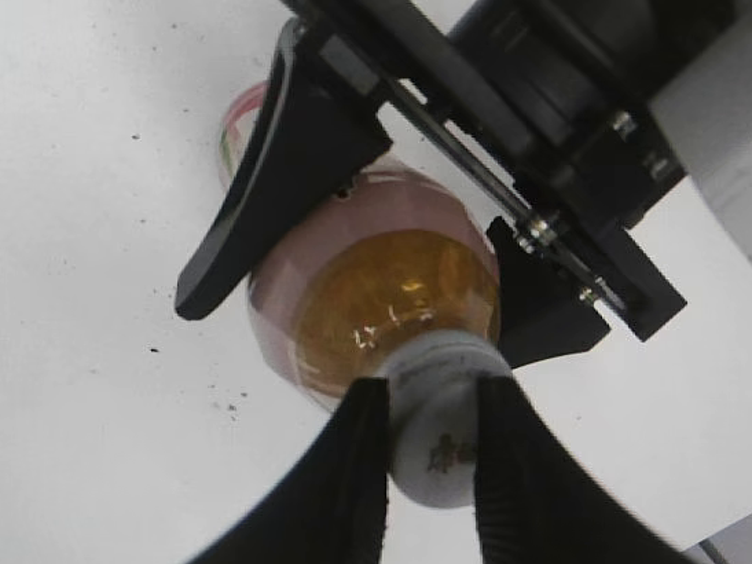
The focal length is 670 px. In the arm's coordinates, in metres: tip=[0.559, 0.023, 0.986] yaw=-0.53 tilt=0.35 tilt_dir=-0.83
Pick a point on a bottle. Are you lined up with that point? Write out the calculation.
Bottle: pixel (371, 284)
Spot straight below the gripper: (435, 435)
Error right in the image: about -0.004 m
Error up in the image: about 0.019 m
Image right, in the arm's axes = (cos(yaw), sin(yaw)) = (cos(-0.53), sin(-0.53)) = (0.863, -0.506)
Image up, in the arm's axes = (-sin(yaw), cos(yaw)) = (0.506, 0.863)
Move = error right * image right + error up * image up = -0.004 * (0.863, -0.506) + 0.019 * (0.506, 0.863) = (0.006, 0.018) m
Target = tip + move = (0.559, 0.023) + (0.006, 0.018) = (0.565, 0.041) m
Length of the move = sqrt(0.006^2 + 0.018^2) = 0.019 m
Lined up (within 0.02 m)? 0.019 < 0.02, so yes
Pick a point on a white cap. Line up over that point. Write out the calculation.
White cap: pixel (436, 445)
Spot straight below the gripper: (435, 435)
Error right in the image: about -0.003 m
Error up in the image: about 0.005 m
Image right, in the arm's axes = (cos(yaw), sin(yaw)) = (cos(-0.53), sin(-0.53)) = (0.863, -0.506)
Image up, in the arm's axes = (-sin(yaw), cos(yaw)) = (0.506, 0.863)
Move = error right * image right + error up * image up = -0.003 * (0.863, -0.506) + 0.005 * (0.506, 0.863) = (0.000, 0.006) m
Target = tip + move = (0.559, 0.023) + (0.000, 0.006) = (0.559, 0.029) m
Length of the move = sqrt(0.000^2 + 0.006^2) = 0.006 m
Already lined up (within 0.02 m)? 0.006 < 0.02, so yes
